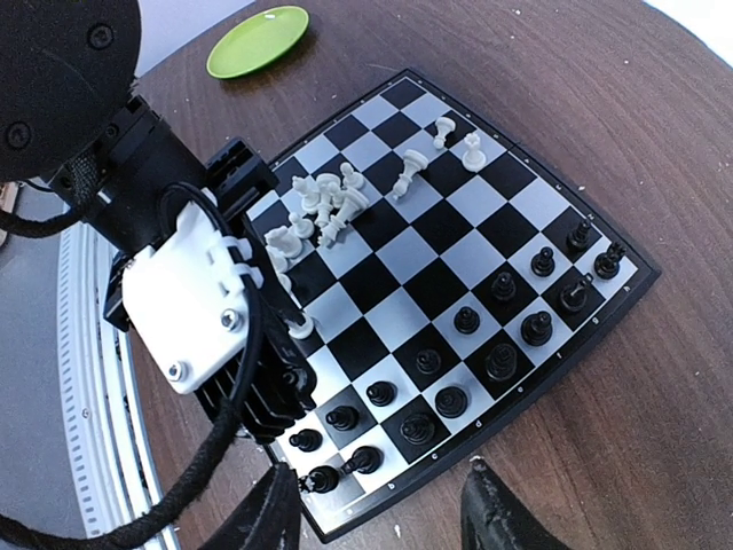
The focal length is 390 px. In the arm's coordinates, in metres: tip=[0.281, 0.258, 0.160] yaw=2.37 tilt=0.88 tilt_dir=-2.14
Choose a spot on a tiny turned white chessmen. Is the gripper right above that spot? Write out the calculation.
Tiny turned white chessmen: pixel (416, 160)
Where the gripper would land: (431, 458)
Error right in the image ≈ 0.006 m, after correcting for the viewing angle (in raw pixels, the point is left of the landing spot)
Error up in the image ≈ 0.195 m
Image right, in the arm's axes = (cos(yaw), sin(yaw)) = (cos(2.37), sin(2.37)) = (-0.717, 0.697)
Image up, in the arm's axes = (-sin(yaw), cos(yaw)) = (-0.697, -0.717)
Move = error right × image right + error up × image up = 0.006 × (-0.717, 0.697) + 0.195 × (-0.697, -0.717) = (-0.140, -0.136) m
Target = tip + move = (0.281, 0.258) + (-0.140, -0.136) = (0.141, 0.122) m
Length of the move = √((-0.140)² + (-0.136)²) = 0.195 m
Lined up (within 0.02 m)? 0.195 ≥ 0.02, so no
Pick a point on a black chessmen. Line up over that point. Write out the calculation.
Black chessmen: pixel (538, 323)
Where the gripper would land: (431, 458)
Error right in the image ≈ 0.067 m
Error up in the image ≈ 0.070 m
Image right, in the arm's axes = (cos(yaw), sin(yaw)) = (cos(2.37), sin(2.37)) = (-0.717, 0.697)
Image up, in the arm's axes = (-sin(yaw), cos(yaw)) = (-0.697, -0.717)
Move = error right × image right + error up × image up = 0.067 × (-0.717, 0.697) + 0.070 × (-0.697, -0.717) = (-0.097, -0.003) m
Target = tip + move = (0.281, 0.258) + (-0.097, -0.003) = (0.184, 0.255) m
Length of the move = √((-0.097)² + (-0.003)²) = 0.097 m
Lined up before the move (within 0.02 m)? 0.097 ≥ 0.02, so no
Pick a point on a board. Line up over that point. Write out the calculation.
Board: pixel (424, 254)
Where the gripper would land: (431, 458)
Error right in the image ≈ 0.003 m
Error up in the image ≈ 0.130 m
Image right, in the arm's axes = (cos(yaw), sin(yaw)) = (cos(2.37), sin(2.37)) = (-0.717, 0.697)
Image up, in the arm's axes = (-sin(yaw), cos(yaw)) = (-0.697, -0.717)
Move = error right × image right + error up × image up = 0.003 × (-0.717, 0.697) + 0.130 × (-0.697, -0.717) = (-0.093, -0.091) m
Target = tip + move = (0.281, 0.258) + (-0.093, -0.091) = (0.188, 0.167) m
Length of the move = √((-0.093)² + (-0.091)²) = 0.130 m
Lined up before the move (within 0.02 m)? 0.130 ≥ 0.02, so no
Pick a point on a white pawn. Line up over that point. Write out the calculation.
White pawn: pixel (474, 159)
Where the gripper would land: (431, 458)
Error right in the image ≈ 0.047 m
Error up in the image ≈ 0.197 m
Image right, in the arm's axes = (cos(yaw), sin(yaw)) = (cos(2.37), sin(2.37)) = (-0.717, 0.697)
Image up, in the arm's axes = (-sin(yaw), cos(yaw)) = (-0.697, -0.717)
Move = error right × image right + error up × image up = 0.047 × (-0.717, 0.697) + 0.197 × (-0.697, -0.717) = (-0.171, -0.108) m
Target = tip + move = (0.281, 0.258) + (-0.171, -0.108) = (0.110, 0.150) m
Length of the move = √((-0.171)² + (-0.108)²) = 0.202 m
Lined up before the move (within 0.02 m)? 0.202 ≥ 0.02, so no
